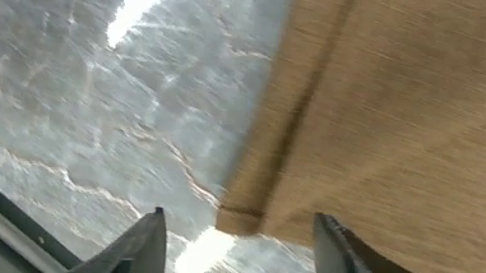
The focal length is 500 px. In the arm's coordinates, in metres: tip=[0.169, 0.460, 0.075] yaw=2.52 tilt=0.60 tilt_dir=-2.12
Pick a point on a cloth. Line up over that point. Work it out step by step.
Cloth: pixel (458, 107)
Spot straight below the gripper: (247, 167)
Gap right in the image ≈ 0.082 m
Gap up in the image ≈ 0.025 m
Image right, in the arm's axes = (cos(yaw), sin(yaw)) = (cos(2.52), sin(2.52)) = (-0.813, 0.582)
Image up, in the arm's axes = (-sin(yaw), cos(yaw)) = (-0.582, -0.813)
Move = gap right × image right + gap up × image up = 0.082 × (-0.813, 0.582) + 0.025 × (-0.582, -0.813) = (-0.081, 0.027) m
Goal = tip + move = (0.169, 0.460) + (-0.081, 0.027) = (0.088, 0.487) m
Distance to move = √((-0.081)² + 0.027²) = 0.085 m
Lined up already (within 0.02 m)? 0.085 ≥ 0.02, so no
